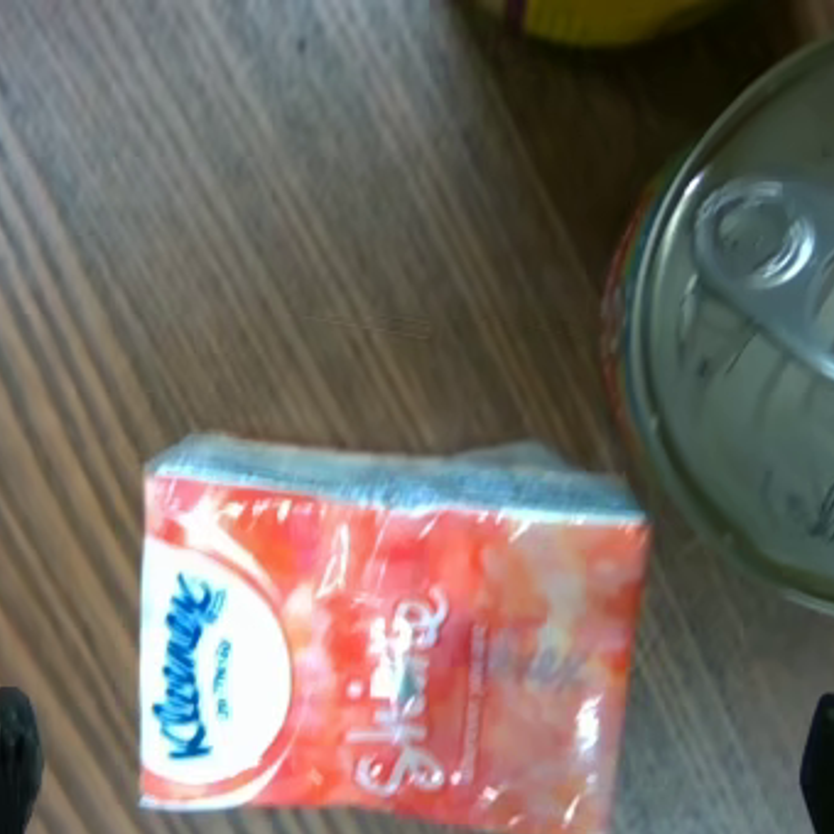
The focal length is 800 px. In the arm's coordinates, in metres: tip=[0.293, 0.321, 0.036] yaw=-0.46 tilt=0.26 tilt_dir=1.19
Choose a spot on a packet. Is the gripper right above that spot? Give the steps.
Packet: at (388, 597)
Where the gripper would land: (428, 591)
Gap right in the picture: about -0.005 m
Gap up in the picture: about 0.009 m
Picture right, in the arm's axes = (cos(yaw), sin(yaw)) = (cos(-0.46), sin(-0.46)) = (0.896, -0.444)
Picture up, in the arm's axes = (-sin(yaw), cos(yaw)) = (0.444, 0.896)
Move = gap right * picture right + gap up * picture up = -0.005 * (0.896, -0.444) + 0.009 * (0.444, 0.896) = (0.000, 0.010) m
Target = tip + move = (0.293, 0.321) + (0.000, 0.010) = (0.293, 0.331) m
Length of the move = sqrt(0.000^2 + 0.010^2) = 0.010 m
Lined up (within 0.02 m)? 0.010 < 0.02, so yes
